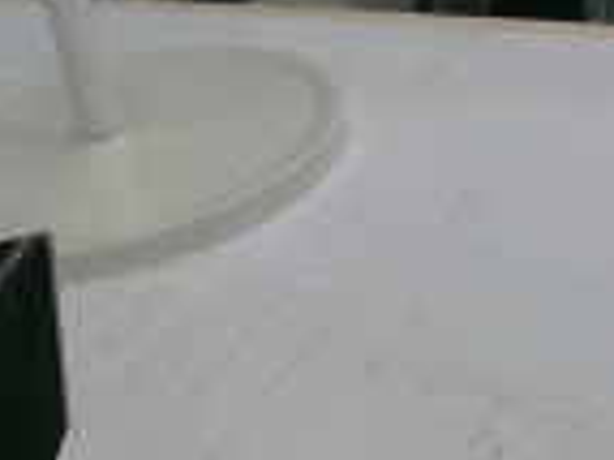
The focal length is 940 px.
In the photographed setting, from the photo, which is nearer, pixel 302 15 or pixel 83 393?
pixel 83 393

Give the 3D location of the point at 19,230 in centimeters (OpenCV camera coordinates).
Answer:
(-10.4, 0.0, 33.4)

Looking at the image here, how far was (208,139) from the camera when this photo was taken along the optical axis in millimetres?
382

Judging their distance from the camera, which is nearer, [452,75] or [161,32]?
[452,75]

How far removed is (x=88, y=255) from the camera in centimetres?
31.6

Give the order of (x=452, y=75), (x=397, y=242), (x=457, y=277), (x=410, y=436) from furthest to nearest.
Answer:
(x=452, y=75) → (x=397, y=242) → (x=457, y=277) → (x=410, y=436)

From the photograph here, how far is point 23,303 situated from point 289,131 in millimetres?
287

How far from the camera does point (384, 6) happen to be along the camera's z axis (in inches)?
106.72

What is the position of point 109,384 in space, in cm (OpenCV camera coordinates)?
(-5.7, 4.5, 26.6)

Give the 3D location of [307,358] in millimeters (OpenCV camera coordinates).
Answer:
(0, 37, 264)

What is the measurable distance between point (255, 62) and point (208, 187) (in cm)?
13.4

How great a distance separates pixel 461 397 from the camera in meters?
0.24

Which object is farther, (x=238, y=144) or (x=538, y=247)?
(x=238, y=144)

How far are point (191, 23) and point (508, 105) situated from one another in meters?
0.24

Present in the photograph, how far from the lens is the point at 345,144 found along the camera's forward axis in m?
0.38

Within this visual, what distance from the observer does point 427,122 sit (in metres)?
0.39

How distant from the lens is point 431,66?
0.45 meters

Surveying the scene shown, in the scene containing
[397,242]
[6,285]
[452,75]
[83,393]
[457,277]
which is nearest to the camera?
[6,285]

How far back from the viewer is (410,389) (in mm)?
248

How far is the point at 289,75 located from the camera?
0.43 metres

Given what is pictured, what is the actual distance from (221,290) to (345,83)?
174 mm

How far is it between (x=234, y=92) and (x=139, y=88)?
2.18 inches

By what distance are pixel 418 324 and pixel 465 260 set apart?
3.7 centimetres
